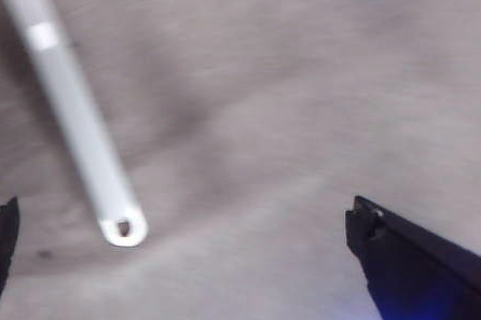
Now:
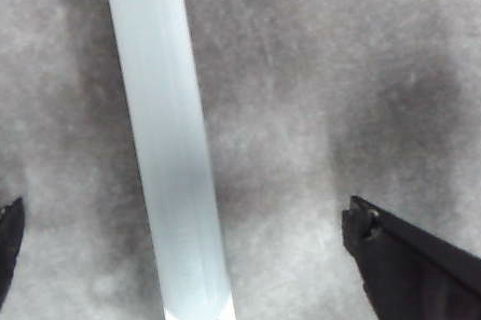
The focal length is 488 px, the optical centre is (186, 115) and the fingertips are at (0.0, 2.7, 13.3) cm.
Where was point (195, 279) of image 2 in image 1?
[112, 195]
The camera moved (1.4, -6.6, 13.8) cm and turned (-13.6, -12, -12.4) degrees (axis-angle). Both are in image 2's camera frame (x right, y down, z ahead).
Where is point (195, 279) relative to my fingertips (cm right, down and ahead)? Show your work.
Same point in image 1: (112, 195)
Lens distortion: small
Without the rotation = (112, 195) rotated by (13.6, 12, 12.4) degrees = (212, 72)
Parallax in y = 72 - 279 = -207 px
Pixels from centre = 72 - 115 = -43 px
Depth = (focal length · move down - pixels from centre · move ahead) / parallax = (488 · (-6.6) - (-43) · 13.8) / (-207) = (-3220.8 - (-593.4)) / (-207) = -2627.4 / (-207) = 12.7 cm
Right of the camera = (x - centre x) · depth / focal length = (195 - 186) · 12.7 / 488 = 0.2 cm
Down from the camera = (y - centre y) · depth / focal length = (279 - 115) · 12.7 / 488 = 4.3 cm
From the fingertips = (right, down, depth) - fingertips = (0.2, 4.3, 12.7) - (0.0, 2.7, 13.3) = (0.2, 1.6, -0.6) cm
Would the fingertips close on that exact spot? maybe
